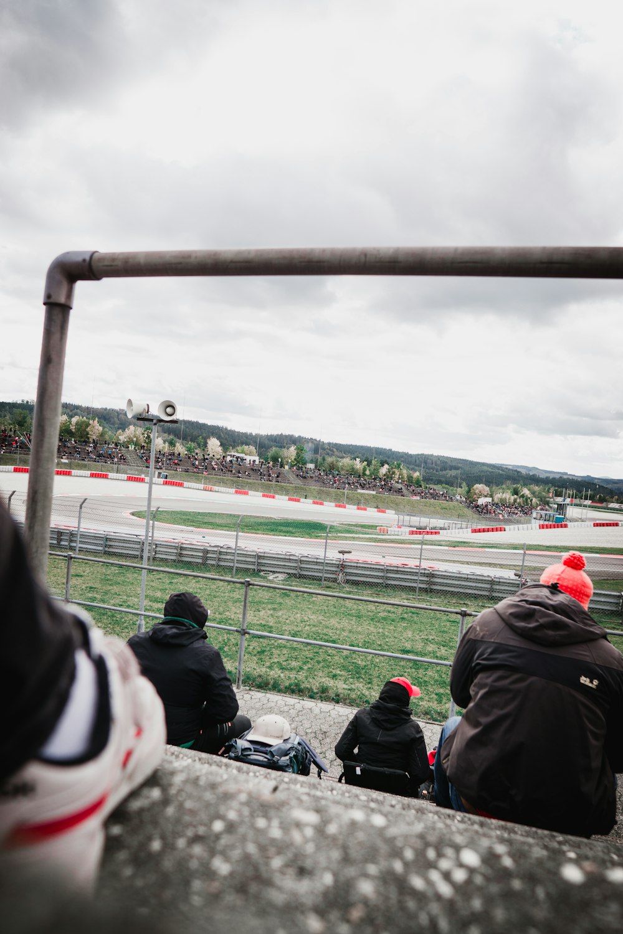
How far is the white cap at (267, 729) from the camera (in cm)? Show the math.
Edge pixels: (247, 733), (291, 733)
True size ≈ 30.5 cm
Size in pixels = 291 - 247 = 44 px
Focal length ≈ 510 px
Depth = focal length · true size / size in pixels = 510 · 30.5 / 44 = 353.5 cm
